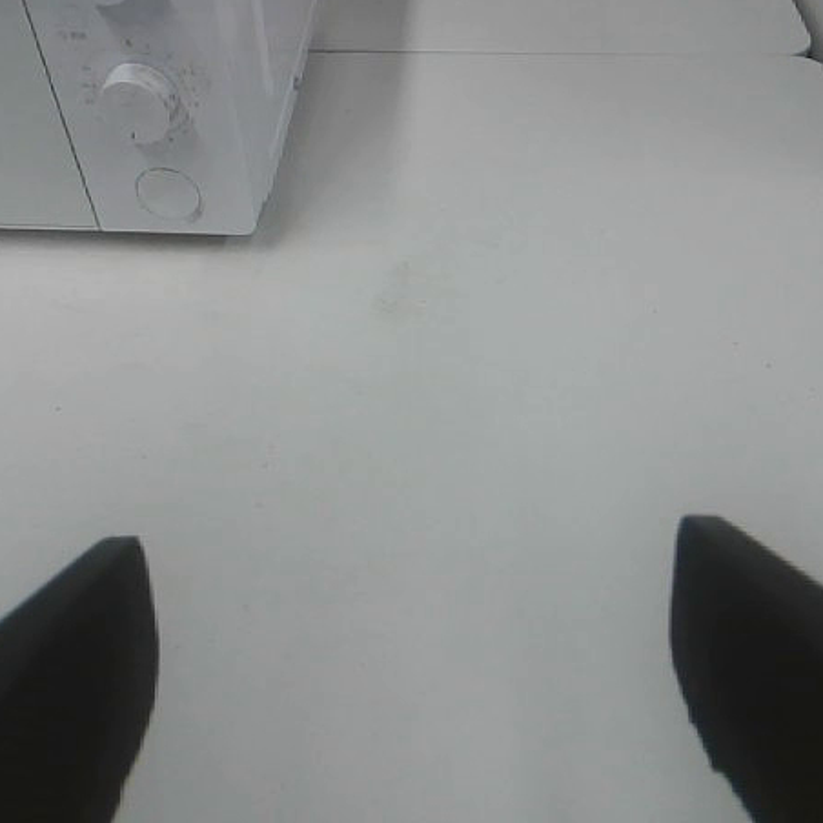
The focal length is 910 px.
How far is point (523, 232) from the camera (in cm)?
56.5
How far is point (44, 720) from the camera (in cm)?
9.6
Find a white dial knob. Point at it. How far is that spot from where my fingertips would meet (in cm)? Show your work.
Where the fingertips would meet: at (399, 588), depth ≈ 12.0 cm
White dial knob: at (139, 102), depth ≈ 45.3 cm
Forward = object depth - fingertip depth = 45.3 - 12.0 = 33.3 cm
Right of the fingertips ≈ -12.9 cm
Down from the fingertips ≈ -15.5 cm
Straight-line distance = √(forward² + right² + down²) = √(33.3² + (-12.9)² + (-15.5)²) = 38.9 cm
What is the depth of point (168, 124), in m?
0.462
